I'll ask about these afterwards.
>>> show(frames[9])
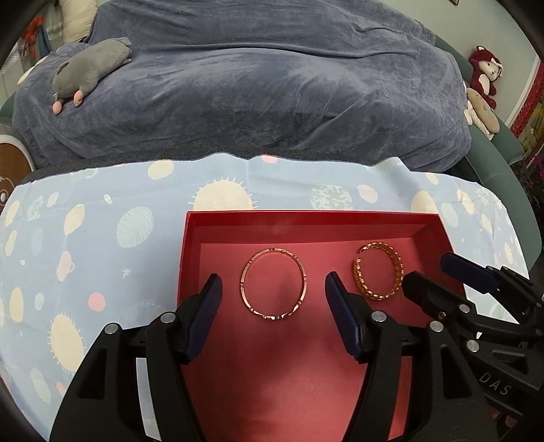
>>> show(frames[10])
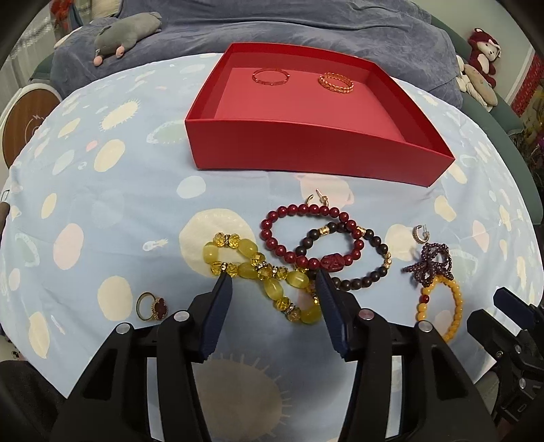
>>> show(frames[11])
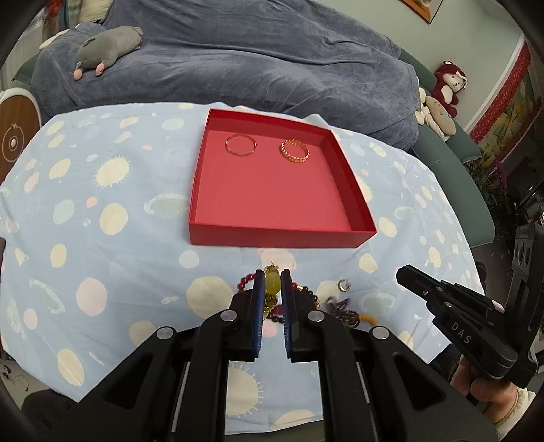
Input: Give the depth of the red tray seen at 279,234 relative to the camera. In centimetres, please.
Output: 23.4 centimetres
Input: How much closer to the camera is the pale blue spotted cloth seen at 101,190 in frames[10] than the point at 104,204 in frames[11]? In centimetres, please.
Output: 7.3 centimetres
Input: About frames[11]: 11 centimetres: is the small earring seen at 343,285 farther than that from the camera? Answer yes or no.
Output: Yes
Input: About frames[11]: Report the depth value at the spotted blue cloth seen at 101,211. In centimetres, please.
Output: 21.6 centimetres
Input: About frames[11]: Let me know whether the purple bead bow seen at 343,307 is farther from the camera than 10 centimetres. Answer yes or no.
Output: Yes
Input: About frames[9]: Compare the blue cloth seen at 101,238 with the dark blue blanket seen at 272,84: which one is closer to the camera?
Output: The blue cloth
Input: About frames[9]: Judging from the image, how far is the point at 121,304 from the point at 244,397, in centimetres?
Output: 12.8 centimetres
